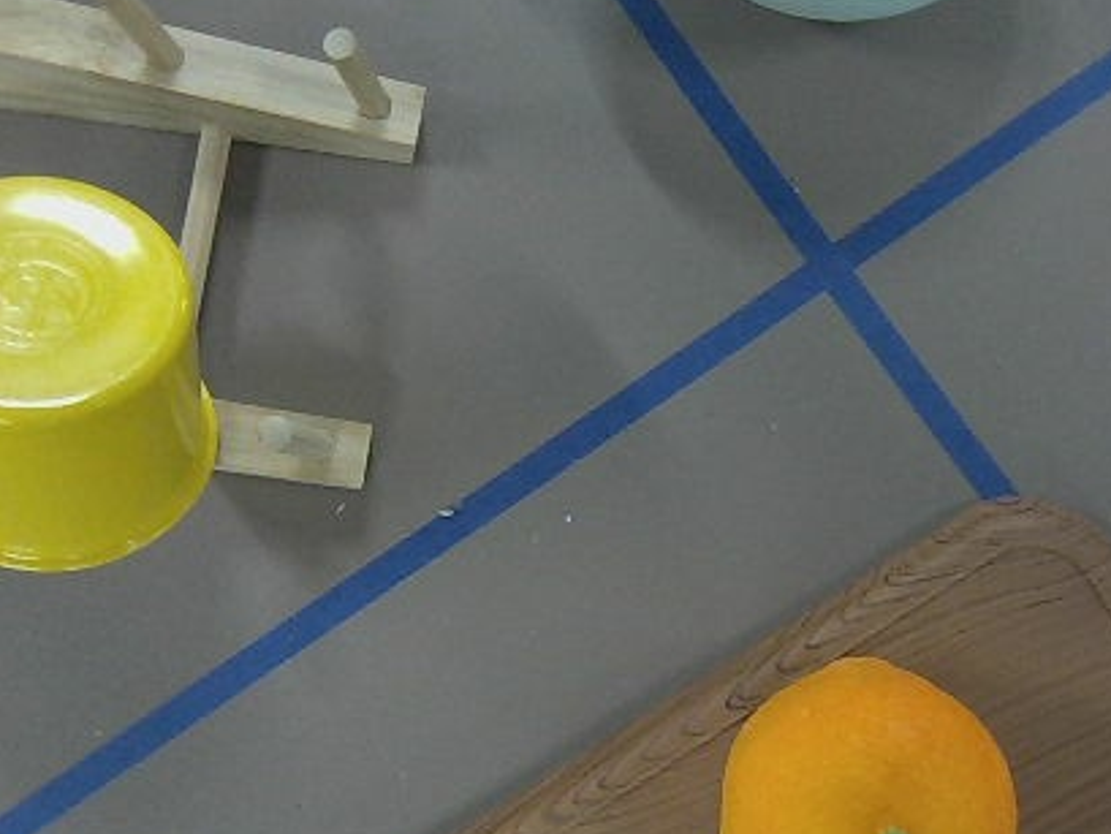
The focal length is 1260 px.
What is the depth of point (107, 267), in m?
0.282
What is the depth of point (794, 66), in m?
0.386
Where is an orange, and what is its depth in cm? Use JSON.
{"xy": [870, 802], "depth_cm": 29.5}
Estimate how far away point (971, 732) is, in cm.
30.8
